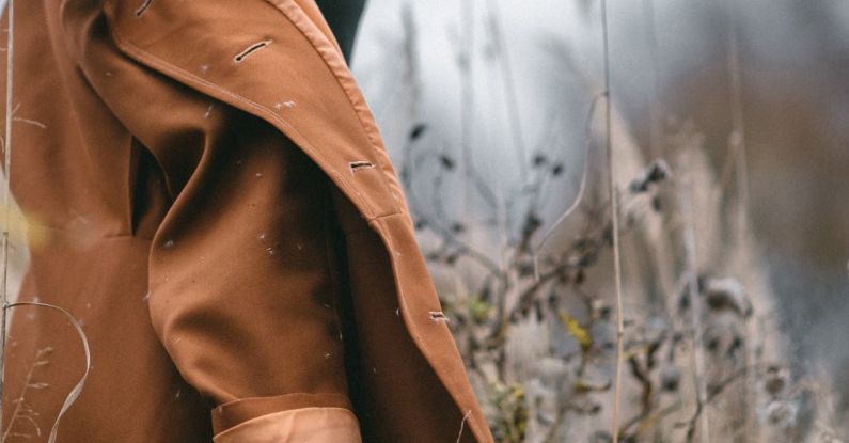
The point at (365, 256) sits 1.47 m from the camera.
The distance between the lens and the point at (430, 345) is 1.45 m.
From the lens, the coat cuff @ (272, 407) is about 1.41 m away.
